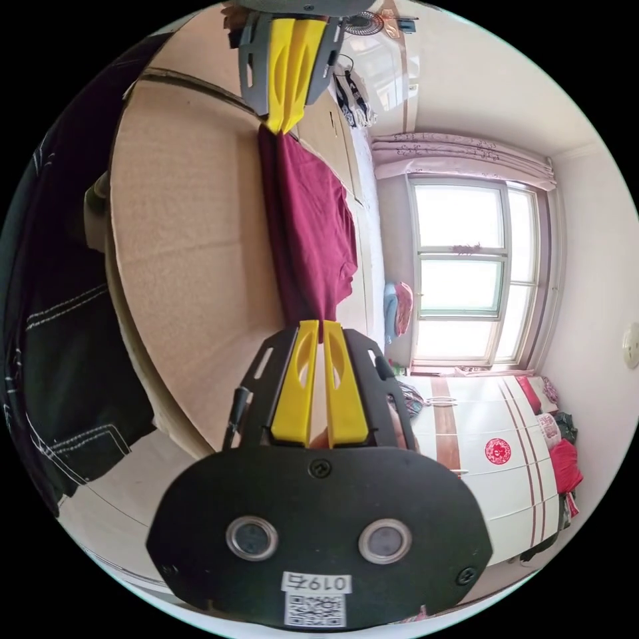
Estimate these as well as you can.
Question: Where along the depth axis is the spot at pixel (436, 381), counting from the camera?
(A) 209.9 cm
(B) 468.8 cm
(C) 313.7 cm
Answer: (C)

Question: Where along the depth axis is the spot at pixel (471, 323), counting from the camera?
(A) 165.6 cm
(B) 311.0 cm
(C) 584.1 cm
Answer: (B)

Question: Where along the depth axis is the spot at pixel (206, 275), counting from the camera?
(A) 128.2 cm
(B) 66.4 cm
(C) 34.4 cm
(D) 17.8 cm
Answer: (D)

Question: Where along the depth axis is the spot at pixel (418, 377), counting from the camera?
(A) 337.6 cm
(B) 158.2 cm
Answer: (A)

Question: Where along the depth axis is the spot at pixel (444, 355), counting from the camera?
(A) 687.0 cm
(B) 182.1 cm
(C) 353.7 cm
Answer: (C)

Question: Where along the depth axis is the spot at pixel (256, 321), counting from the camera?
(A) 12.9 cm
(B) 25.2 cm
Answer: (B)

